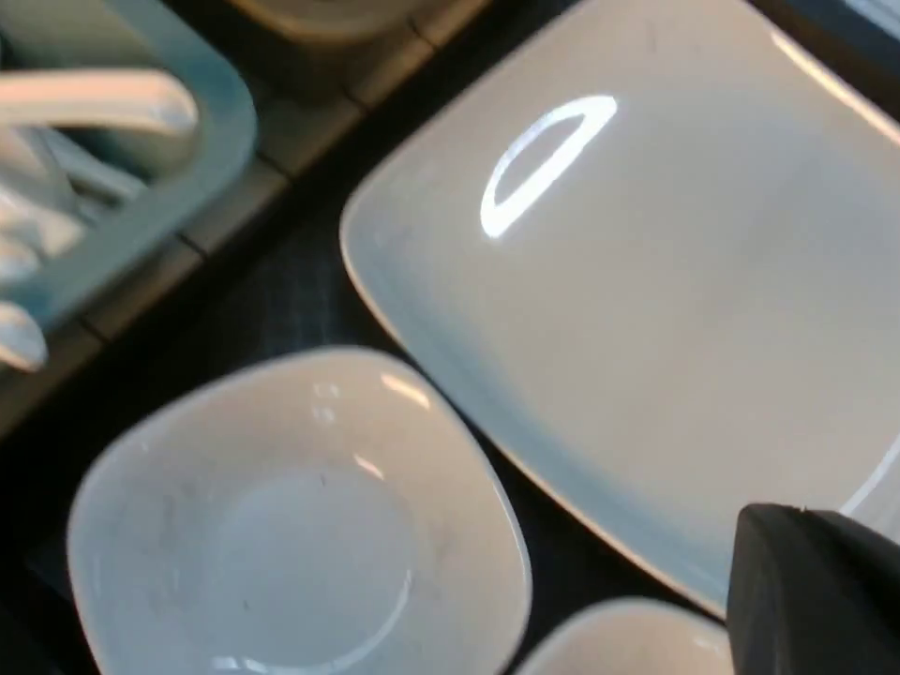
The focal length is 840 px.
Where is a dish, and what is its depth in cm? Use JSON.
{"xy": [630, 636], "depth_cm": 26.9}
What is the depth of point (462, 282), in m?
0.32
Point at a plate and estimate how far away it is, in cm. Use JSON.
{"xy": [296, 542], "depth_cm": 27.6}
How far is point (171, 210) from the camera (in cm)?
22.3
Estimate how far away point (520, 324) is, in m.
0.32
